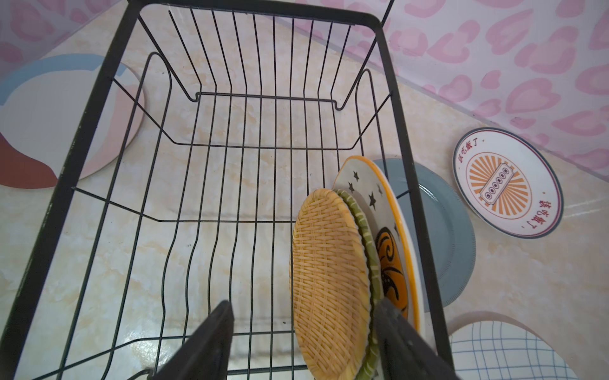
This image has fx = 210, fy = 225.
> How far to go forward till I'm level with the green-edged plate near (370, 253)?
60 millimeters
> How far to go forward till I'm level with the starred plate near (371, 194)?
100 millimeters
> How far to go forward till I'm level with the grey-blue plate near (445, 236)?
212 millimeters
> How far to go forward till I'm level with the yellow woven plate near (330, 289)?
84 millimeters
> Tell me the up/down offset of the starred plate near (371, 194) relative to the end effector's line of sight in the wrist image.
up 2 millimeters
> Quick one: lateral offset from the jaws to the yellow woven plate near (330, 289)?
right 29 millimeters
> How far across, left or right, is the green-edged plate near (370, 253) from the jaws?
right 52 millimeters
> How far to the left or right of where the gripper is pointing is the grey-blue plate near (445, 236)?
right 233 millimeters
